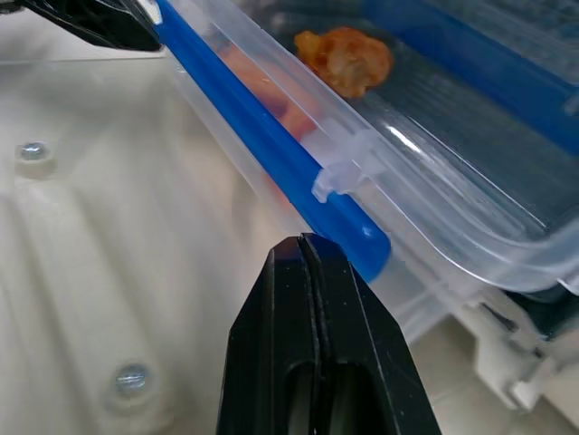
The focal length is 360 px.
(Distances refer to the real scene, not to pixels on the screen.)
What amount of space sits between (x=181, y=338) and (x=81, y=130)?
15.6cm

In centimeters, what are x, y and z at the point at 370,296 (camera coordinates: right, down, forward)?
(1.7, 1.5, 6.9)

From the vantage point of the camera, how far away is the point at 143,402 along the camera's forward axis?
123mm

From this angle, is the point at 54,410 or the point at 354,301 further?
the point at 54,410

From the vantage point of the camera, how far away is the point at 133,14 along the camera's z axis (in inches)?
6.29

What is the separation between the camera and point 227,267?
0.178 meters

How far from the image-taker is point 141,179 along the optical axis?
206 mm

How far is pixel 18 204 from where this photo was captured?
0.170 meters

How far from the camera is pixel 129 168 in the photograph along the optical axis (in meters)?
0.211

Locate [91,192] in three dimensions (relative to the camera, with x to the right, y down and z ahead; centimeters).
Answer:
(-10.2, -1.3, 18.9)

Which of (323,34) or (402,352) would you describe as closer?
(402,352)

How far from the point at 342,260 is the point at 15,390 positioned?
12.3cm

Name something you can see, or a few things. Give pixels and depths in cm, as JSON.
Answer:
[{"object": "blue clip strip", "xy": [263, 144], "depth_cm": 13.1}]

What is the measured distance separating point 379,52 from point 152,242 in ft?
0.605

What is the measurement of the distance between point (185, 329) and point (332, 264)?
0.096 m

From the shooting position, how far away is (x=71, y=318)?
0.456 feet

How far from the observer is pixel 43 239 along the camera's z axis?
0.161 meters

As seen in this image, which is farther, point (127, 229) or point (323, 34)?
point (323, 34)
